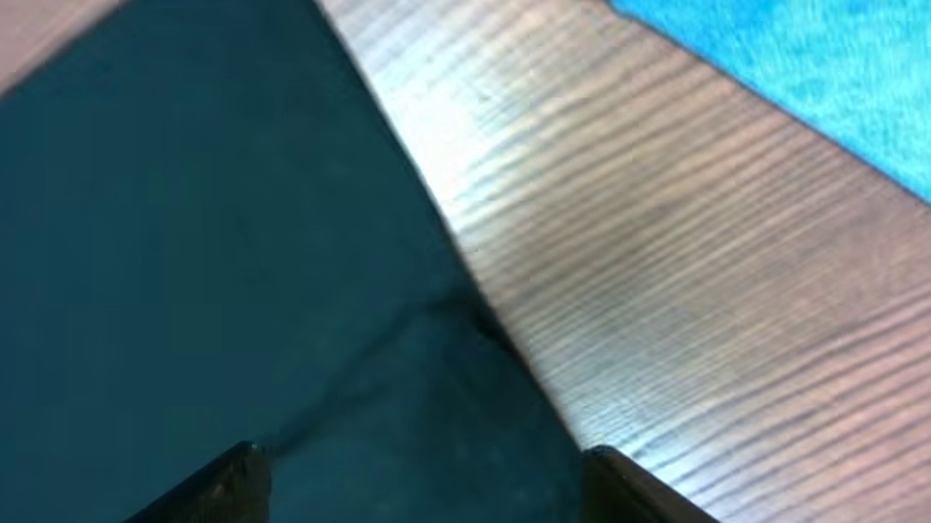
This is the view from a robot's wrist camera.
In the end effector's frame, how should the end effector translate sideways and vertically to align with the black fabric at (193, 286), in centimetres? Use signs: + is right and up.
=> [-12.1, -4.4]
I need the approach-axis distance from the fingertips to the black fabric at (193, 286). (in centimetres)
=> 17.3
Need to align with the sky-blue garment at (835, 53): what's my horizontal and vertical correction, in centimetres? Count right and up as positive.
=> [17.1, 6.9]
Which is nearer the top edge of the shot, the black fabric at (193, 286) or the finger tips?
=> the black fabric at (193, 286)
